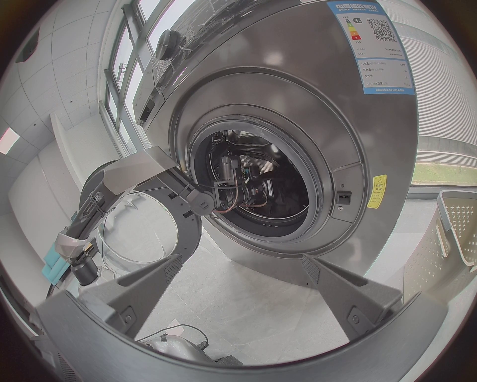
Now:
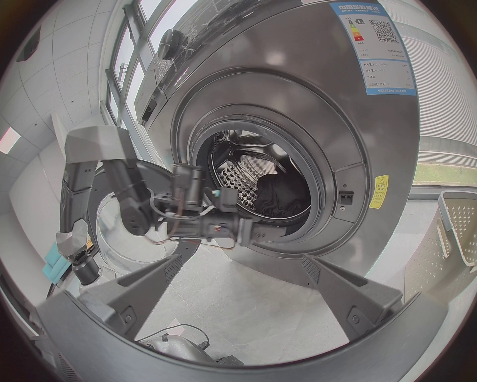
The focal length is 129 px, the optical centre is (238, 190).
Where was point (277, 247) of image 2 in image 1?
[275, 247]
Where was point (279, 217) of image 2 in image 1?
[278, 217]
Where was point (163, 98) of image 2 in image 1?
[161, 98]
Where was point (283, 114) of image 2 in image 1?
[281, 114]
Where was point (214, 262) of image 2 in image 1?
[213, 262]
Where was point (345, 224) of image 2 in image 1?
[344, 224]
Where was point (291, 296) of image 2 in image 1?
[289, 295]
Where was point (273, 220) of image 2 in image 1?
[271, 220]
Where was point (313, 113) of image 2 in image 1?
[310, 113]
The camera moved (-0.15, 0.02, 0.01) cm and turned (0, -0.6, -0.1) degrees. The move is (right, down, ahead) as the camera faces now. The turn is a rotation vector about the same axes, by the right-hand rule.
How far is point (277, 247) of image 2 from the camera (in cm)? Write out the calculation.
In image 1: (275, 247)
Lens distortion: small
Without the rotation = (275, 247) rotated by (0, 0.6, 0.1) degrees = (276, 247)
Shift in x = 276 - 277 = -1 px, too small to triangulate
Depth by eye ≈ 33.3 cm
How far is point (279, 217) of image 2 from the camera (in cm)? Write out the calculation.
In image 1: (278, 217)
Lens distortion: small
Without the rotation = (278, 217) rotated by (0, 0.6, 0.1) degrees = (279, 217)
Shift in x = 279 - 279 = 0 px, too small to triangulate
Depth by eye ≈ 36.9 cm
